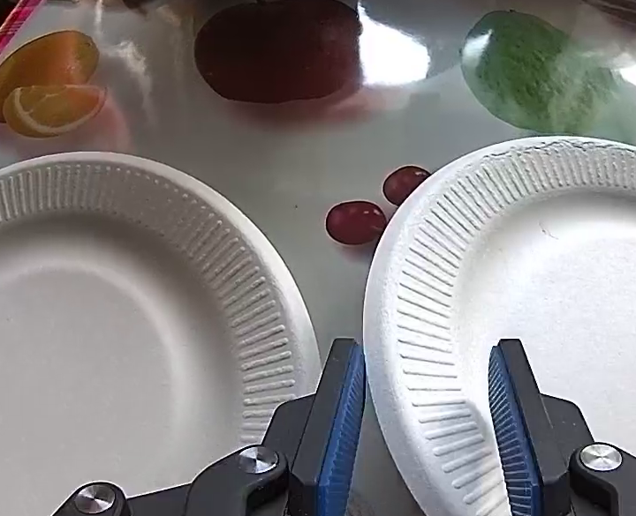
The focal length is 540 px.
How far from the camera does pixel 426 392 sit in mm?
123

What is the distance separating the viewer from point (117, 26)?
24.6 cm

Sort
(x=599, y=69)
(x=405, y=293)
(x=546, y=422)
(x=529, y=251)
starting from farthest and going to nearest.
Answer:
(x=599, y=69), (x=529, y=251), (x=405, y=293), (x=546, y=422)

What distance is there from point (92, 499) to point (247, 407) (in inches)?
3.02

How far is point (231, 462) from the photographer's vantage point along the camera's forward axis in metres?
0.08

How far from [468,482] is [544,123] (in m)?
0.16

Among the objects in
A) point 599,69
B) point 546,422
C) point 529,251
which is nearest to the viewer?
point 546,422

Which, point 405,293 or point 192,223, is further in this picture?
point 192,223

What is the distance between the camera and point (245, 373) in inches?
6.09

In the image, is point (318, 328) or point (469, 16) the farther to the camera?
point (469, 16)

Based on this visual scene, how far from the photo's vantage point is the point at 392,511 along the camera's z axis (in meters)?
0.14

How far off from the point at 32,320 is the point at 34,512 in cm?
6.2

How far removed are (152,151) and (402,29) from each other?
0.13 metres

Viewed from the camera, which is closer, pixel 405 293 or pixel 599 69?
pixel 405 293

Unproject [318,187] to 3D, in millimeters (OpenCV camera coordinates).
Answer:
(0, -25, 195)

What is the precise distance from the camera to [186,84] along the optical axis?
0.733 feet

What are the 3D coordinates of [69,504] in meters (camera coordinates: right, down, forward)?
(-0.041, 0.039, 0.073)

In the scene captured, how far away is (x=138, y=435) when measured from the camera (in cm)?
14.8

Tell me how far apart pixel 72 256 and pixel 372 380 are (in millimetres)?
115

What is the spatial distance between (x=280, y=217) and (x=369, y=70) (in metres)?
0.09

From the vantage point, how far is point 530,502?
0.07 meters

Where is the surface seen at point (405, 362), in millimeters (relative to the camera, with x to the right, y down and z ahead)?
(20, 25, 126)

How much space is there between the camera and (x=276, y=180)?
0.647ft
